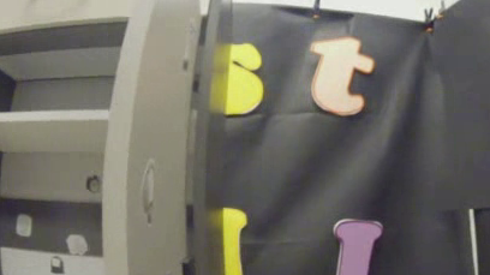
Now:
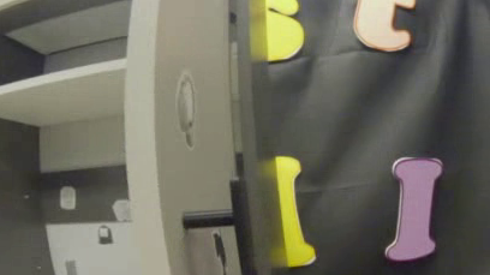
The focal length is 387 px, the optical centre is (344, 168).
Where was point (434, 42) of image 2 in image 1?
[386, 108]
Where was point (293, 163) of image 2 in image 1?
[240, 216]
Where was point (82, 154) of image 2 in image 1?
[40, 185]
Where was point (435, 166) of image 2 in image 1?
[375, 228]
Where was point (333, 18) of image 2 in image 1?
[292, 77]
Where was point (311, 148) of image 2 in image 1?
[258, 202]
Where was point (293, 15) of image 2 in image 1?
[255, 70]
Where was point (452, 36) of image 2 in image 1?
[405, 103]
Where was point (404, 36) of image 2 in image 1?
[358, 101]
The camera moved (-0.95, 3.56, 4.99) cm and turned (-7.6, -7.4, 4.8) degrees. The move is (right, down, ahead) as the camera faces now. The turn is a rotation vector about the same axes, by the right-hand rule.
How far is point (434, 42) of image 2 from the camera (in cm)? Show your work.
Match in image 1: (386, 108)
Lens distortion: too large to triangulate
Depth: about 101.4 cm
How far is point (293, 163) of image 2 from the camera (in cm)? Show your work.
Match in image 1: (240, 216)
Lens distortion: too large to triangulate
Depth: about 95.4 cm
